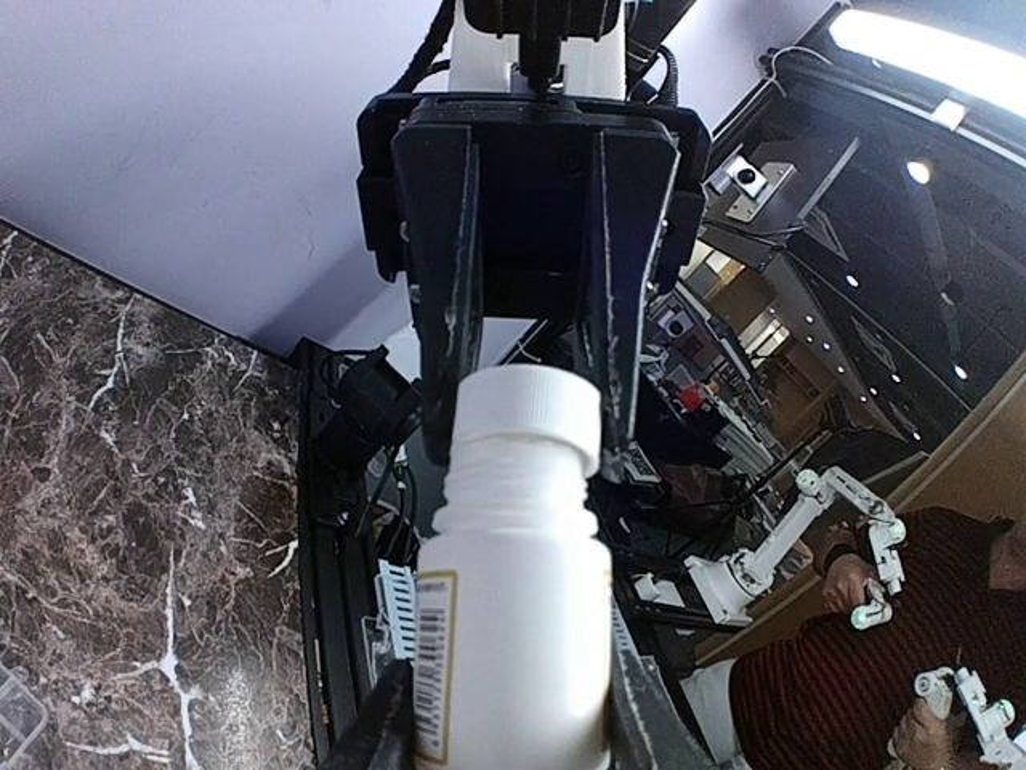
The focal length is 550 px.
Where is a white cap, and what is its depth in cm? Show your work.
Position in the image: (521, 400)
Opposite edges: (459, 393), (600, 429)
Span in pixels = sqrt((600 - 459)^2 + (429 - 393)^2) = 146 px
Physical span ≈ 2.5 cm
Distance = focal length * physical span / span in pixels = 550 * 2.5 / 146 = 9.4 cm
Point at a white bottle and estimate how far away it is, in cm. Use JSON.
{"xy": [515, 634], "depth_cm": 7.4}
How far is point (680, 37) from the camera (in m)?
0.584
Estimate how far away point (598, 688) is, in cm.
7.5
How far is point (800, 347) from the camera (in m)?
5.166
